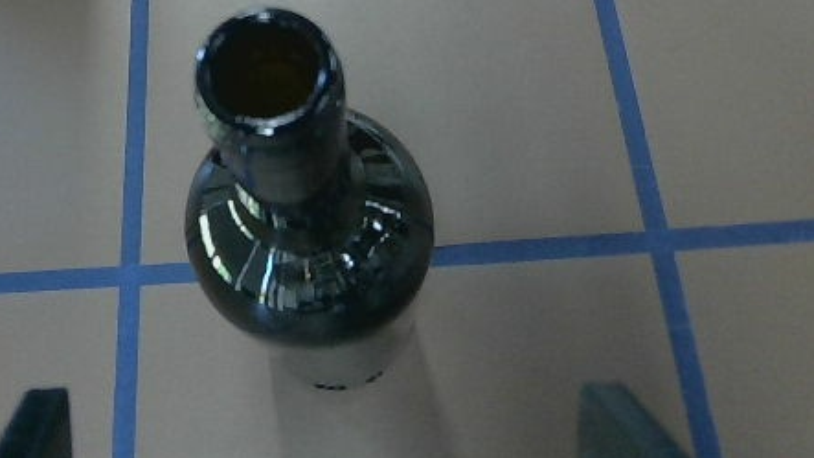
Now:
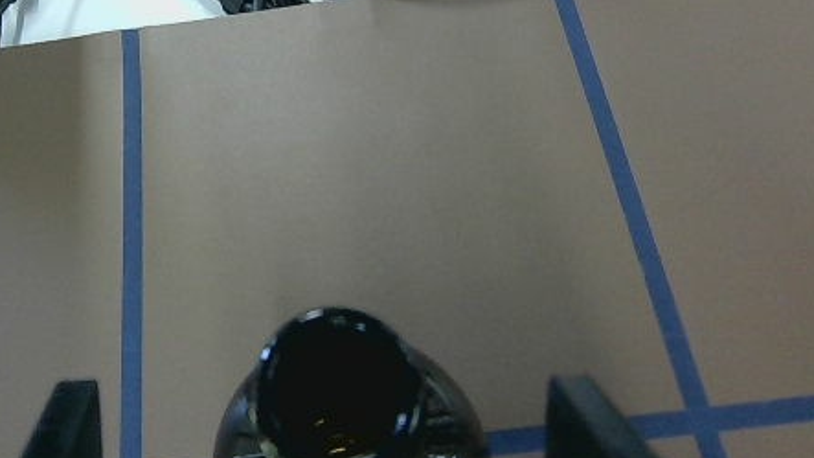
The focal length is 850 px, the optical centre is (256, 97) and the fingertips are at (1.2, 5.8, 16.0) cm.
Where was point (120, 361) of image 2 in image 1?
[123, 174]
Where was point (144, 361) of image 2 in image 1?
[145, 176]
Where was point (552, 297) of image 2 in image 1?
[527, 128]
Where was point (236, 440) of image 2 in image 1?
[203, 196]
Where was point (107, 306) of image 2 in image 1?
[112, 126]
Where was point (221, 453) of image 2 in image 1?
[192, 210]
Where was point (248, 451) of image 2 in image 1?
[214, 200]
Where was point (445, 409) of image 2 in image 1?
[399, 174]
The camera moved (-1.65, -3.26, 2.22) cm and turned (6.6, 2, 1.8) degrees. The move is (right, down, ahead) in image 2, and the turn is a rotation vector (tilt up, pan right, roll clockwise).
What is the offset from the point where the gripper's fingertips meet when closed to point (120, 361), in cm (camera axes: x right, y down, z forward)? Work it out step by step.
Match in image 1: (123, 174)
Lens distortion: small
With the camera's turn undone = (123, 174) rotated by (-6.6, -2, -1.8) degrees = (94, 280)
Shift in y = 280 - 361 = -81 px
Pixels from centre = 280 - 97 = 183 px
Depth = (focal length * move down - pixels from centre * move ahead) / shift = (850 * (-3.26) - 183 * 2.22) / (-81) = (-2771 - 406.26) / (-81) = -3177.26 / (-81) = 39.2 cm
Right of the camera = (x - centre x) * depth / focal length = (120 - 256) * 39.2 / 850 = -6.3 cm
Down from the camera = (y - centre y) * depth / focal length = (361 - 97) * 39.2 / 850 = 12.2 cm
From the fingertips = (right, down, depth) - fingertips = (-6.3, 12.2, 39.2) - (1.2, 5.8, 16.0) = (-7.5, 6.4, 23.2) cm
If I closed now, would that point be between the fingertips? no
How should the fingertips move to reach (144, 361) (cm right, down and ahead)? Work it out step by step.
Match in image 1: (145, 176)
Lens distortion: small
With the camera's turn undone = (145, 176) rotated by (-6.6, -2, -1.8) degrees = (117, 281)
Shift in y = 281 - 361 = -80 px
Pixels from centre = 281 - 97 = 184 px
Depth = (focal length * move down - pixels from centre * move ahead) / shift = (850 * (-3.26) - 184 * 2.22) / (-80) = (-2771 - 408.48) / (-80) = -3179.48 / (-80) = 39.7 cm
Right of the camera = (x - centre x) * depth / focal length = (144 - 256) * 39.7 / 850 = -5.2 cm
Down from the camera = (y - centre y) * depth / focal length = (361 - 97) * 39.7 / 850 = 12.3 cm
From the fingertips = (right, down, depth) - fingertips = (-5.2, 12.3, 39.7) - (1.2, 5.8, 16.0) = (-6.4, 6.5, 23.7) cm
If I closed now, would that point be between the fingertips? no
